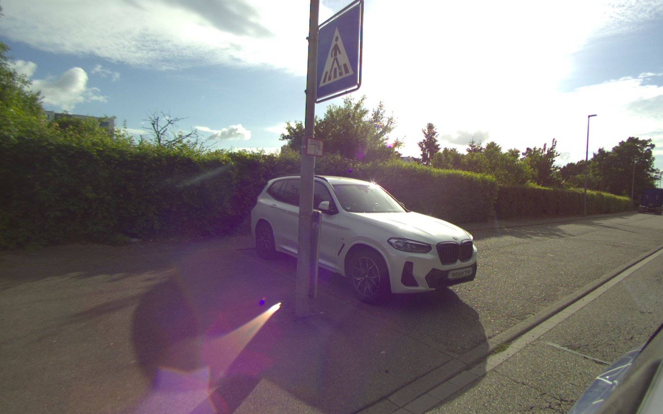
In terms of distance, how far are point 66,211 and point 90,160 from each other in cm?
108

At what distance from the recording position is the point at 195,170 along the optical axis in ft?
28.0

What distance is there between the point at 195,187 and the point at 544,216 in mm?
25066

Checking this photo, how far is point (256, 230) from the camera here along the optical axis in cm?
734

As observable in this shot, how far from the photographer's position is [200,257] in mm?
6482

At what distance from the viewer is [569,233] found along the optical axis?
15.8m

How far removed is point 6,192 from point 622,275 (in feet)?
40.5

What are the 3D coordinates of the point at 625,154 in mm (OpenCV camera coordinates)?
(59791, -10358, 73468)

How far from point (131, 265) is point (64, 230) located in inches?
90.0

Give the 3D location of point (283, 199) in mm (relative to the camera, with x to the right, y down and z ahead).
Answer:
(-922, -137, 6709)

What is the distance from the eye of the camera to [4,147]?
20.1ft

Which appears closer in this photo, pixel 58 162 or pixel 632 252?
pixel 58 162

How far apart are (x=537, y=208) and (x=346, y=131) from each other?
17468mm

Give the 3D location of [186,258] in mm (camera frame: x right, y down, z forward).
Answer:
(-2616, 902, 6353)

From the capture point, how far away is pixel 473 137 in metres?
60.7

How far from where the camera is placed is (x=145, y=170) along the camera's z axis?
7.84m

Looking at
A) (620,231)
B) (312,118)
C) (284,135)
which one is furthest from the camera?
(620,231)

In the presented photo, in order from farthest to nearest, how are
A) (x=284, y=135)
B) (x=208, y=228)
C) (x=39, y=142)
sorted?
(x=284, y=135) → (x=208, y=228) → (x=39, y=142)

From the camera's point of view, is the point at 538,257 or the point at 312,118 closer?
the point at 312,118

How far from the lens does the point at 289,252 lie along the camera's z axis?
21.0ft

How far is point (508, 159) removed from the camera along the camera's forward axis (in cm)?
2303

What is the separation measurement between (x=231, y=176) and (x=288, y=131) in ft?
23.2

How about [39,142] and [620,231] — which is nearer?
[39,142]
